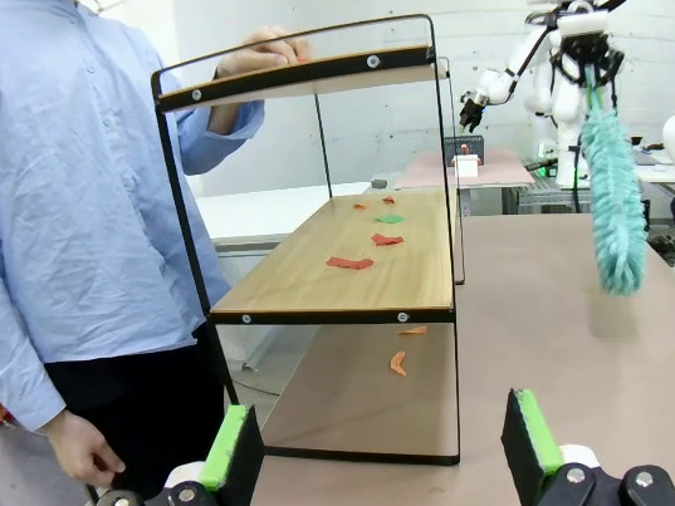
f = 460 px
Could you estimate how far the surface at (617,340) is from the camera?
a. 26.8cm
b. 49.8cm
b
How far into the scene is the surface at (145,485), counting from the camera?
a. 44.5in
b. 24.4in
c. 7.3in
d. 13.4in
b
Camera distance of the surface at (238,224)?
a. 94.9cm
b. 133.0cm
b
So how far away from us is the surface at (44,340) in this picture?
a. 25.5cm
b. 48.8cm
b
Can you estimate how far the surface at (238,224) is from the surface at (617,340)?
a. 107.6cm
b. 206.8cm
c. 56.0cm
a
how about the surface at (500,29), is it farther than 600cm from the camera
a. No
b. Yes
a
